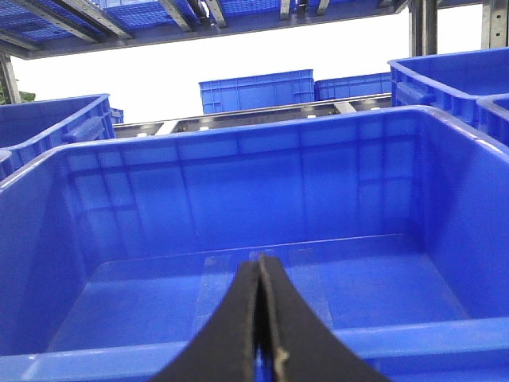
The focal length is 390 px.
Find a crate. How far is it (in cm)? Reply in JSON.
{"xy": [287, 87], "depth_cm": 130.7}
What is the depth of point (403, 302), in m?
0.38
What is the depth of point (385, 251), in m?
0.45
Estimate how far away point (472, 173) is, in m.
0.33
